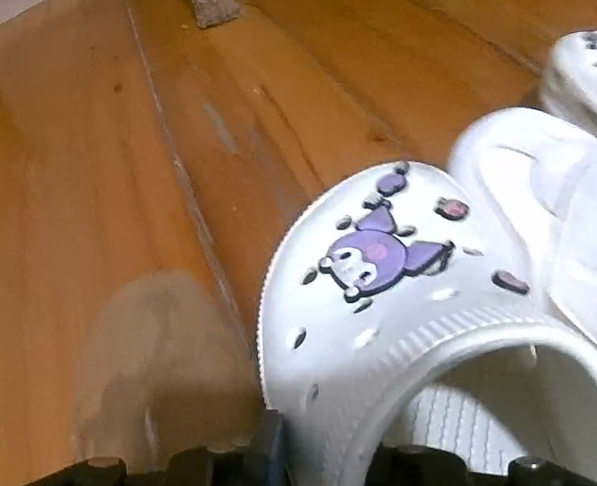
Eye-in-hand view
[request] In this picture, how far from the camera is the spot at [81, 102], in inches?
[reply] 19.2 in
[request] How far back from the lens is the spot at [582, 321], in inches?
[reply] 7.4 in
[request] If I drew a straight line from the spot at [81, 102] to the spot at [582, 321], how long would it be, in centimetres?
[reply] 47.1 cm
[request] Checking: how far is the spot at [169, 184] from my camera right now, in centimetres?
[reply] 36.4 cm
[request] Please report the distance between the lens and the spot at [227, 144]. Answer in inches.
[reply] 14.9 in
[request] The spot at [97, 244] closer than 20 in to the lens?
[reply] yes
